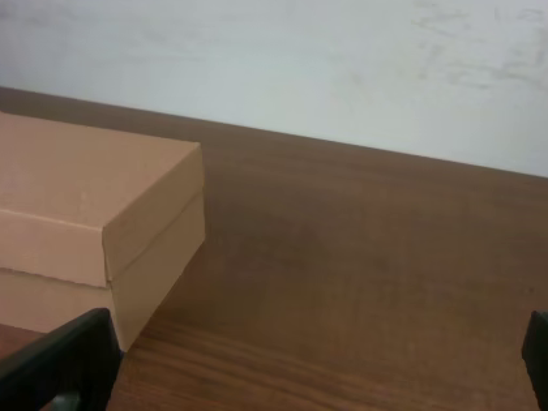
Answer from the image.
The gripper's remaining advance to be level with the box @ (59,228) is 13.1 cm.
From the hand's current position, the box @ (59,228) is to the left.
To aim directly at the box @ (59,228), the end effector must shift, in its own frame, down.
